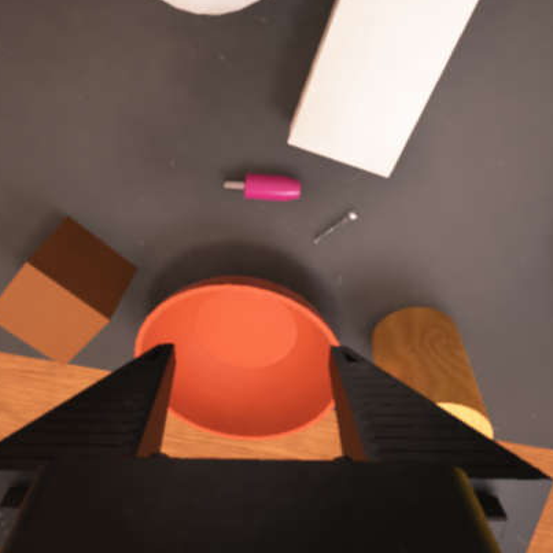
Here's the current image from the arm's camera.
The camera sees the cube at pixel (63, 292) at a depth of 23.6 cm.
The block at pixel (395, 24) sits 18.6 cm from the camera.
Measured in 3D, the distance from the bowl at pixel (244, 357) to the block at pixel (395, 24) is 19.7 cm.
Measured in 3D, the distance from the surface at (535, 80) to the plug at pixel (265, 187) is 12.0 cm.
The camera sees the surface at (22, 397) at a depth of 168.1 cm.
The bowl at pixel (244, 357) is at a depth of 30.9 cm.
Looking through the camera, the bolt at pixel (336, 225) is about 25.5 cm away.
